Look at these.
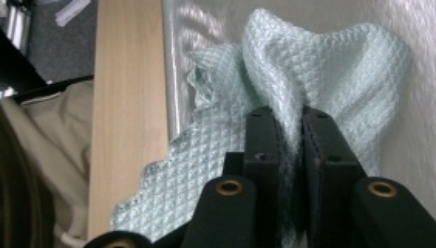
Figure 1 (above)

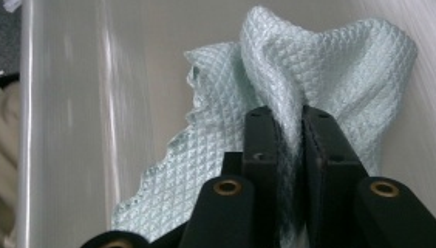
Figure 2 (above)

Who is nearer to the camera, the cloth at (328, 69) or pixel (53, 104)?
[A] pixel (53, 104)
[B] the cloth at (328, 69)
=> [B]
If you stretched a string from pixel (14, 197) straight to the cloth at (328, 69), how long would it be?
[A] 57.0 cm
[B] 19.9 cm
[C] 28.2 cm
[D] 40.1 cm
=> [D]
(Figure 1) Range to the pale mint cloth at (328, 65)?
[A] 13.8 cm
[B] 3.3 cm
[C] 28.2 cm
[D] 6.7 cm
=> [A]
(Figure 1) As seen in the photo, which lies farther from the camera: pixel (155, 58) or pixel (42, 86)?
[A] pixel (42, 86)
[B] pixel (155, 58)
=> [A]
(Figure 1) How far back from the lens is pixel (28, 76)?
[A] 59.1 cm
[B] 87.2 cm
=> [A]
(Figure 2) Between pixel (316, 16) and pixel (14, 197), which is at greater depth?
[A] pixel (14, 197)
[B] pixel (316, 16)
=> [A]
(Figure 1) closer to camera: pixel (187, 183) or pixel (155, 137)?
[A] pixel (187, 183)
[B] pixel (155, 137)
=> [A]
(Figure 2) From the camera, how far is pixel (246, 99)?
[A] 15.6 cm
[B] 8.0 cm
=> [A]
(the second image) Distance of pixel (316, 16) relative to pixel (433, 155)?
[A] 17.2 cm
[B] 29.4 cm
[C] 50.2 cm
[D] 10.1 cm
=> [A]
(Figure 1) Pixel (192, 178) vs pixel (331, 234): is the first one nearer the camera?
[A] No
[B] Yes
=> [A]
